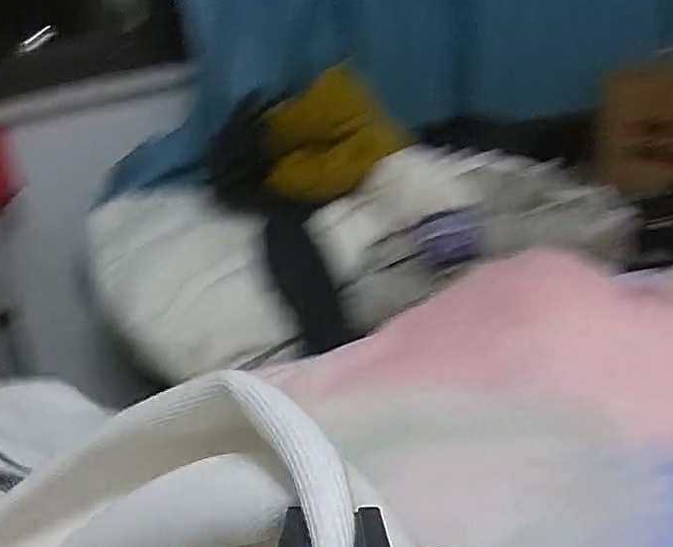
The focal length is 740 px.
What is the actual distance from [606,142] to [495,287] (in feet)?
3.948

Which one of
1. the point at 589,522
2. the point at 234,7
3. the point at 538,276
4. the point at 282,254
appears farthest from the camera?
the point at 234,7

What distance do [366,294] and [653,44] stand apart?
1.274 meters

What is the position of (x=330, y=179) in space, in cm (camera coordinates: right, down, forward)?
(-1.0, -15.2, 117.3)

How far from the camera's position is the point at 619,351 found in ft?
1.673

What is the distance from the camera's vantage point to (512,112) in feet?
5.658

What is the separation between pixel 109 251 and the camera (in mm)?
1130

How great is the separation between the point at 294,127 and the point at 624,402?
0.902m

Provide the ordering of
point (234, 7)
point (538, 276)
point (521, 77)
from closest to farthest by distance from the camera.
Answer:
point (538, 276) < point (234, 7) < point (521, 77)

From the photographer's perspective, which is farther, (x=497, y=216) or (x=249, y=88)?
(x=249, y=88)

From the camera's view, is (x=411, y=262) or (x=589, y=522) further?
(x=411, y=262)

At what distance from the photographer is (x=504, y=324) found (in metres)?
0.559

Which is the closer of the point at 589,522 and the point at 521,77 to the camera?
the point at 589,522

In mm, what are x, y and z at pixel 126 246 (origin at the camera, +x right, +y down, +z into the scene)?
(-329, -46, 1119)

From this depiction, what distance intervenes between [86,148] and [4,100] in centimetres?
22.1

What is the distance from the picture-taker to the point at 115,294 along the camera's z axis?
105.7cm

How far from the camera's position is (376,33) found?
5.124ft

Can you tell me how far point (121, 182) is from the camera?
1.329m

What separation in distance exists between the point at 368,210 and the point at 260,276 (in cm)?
20.8

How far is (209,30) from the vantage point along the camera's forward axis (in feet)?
4.402

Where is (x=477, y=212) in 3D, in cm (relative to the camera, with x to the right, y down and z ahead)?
(21.7, -9.6, 112.0)

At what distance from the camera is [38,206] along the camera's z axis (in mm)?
1454

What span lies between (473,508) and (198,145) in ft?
3.536
